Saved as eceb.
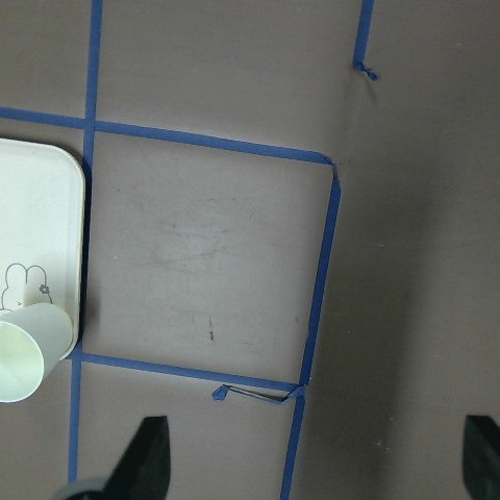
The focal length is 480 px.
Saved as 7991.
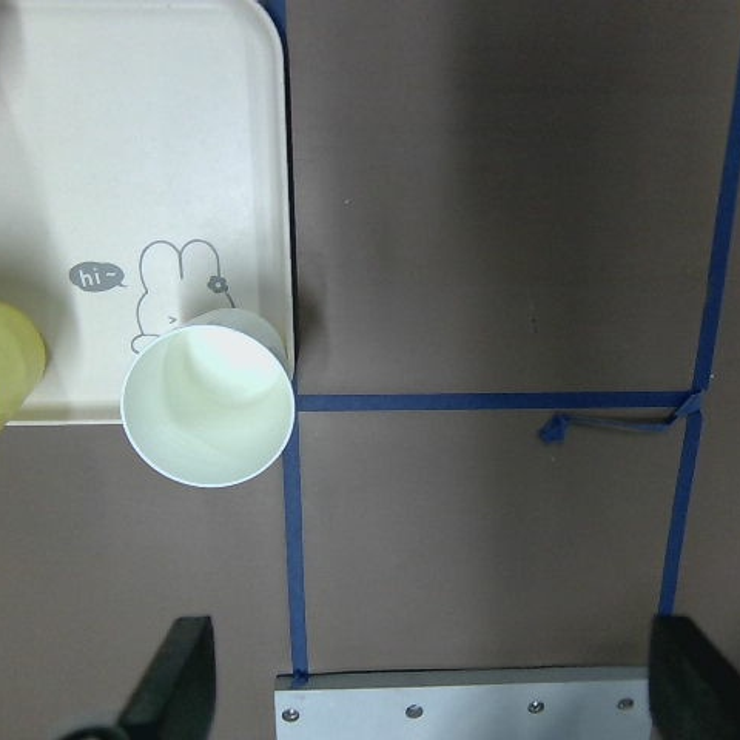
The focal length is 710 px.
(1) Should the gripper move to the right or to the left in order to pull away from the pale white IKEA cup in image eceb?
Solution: Right
